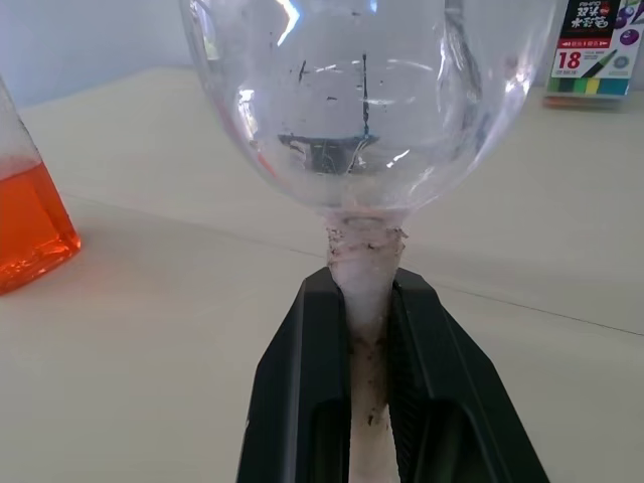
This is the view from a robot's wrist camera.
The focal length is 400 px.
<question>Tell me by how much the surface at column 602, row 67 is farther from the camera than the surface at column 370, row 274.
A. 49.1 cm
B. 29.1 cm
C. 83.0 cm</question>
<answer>B. 29.1 cm</answer>
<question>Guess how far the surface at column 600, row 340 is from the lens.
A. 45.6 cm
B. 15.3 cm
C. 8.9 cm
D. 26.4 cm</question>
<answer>B. 15.3 cm</answer>
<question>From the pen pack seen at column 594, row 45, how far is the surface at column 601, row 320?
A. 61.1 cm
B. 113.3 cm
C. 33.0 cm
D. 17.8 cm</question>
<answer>C. 33.0 cm</answer>
